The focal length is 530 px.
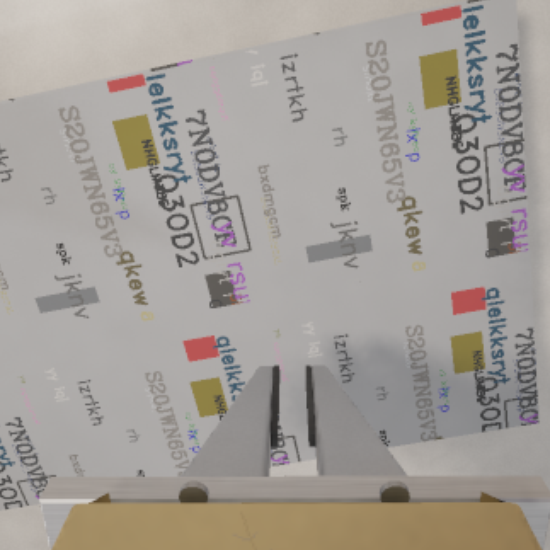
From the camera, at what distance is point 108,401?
20.5cm

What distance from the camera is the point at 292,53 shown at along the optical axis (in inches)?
6.20

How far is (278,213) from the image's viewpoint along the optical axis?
6.95 inches

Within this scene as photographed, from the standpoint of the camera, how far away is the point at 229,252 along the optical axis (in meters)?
0.182

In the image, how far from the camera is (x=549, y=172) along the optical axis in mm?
201

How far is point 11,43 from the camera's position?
7.32 inches

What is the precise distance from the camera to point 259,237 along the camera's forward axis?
0.590ft

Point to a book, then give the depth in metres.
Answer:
[211,249], 0.182 metres

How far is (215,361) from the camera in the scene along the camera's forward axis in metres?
0.198
